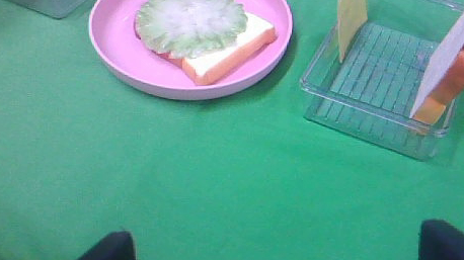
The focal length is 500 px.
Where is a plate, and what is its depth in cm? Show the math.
Pixel: (134, 64)
Endpoints: (89, 30), (291, 30)
Span in pixels = 291 - 89 = 202 px
Real span ≈ 19.9 cm
Depth = focal length * real span / span in pixels = 500 * 19.9 / 202 = 49.3 cm
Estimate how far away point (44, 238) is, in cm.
38.7
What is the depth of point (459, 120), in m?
0.486
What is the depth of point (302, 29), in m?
0.564
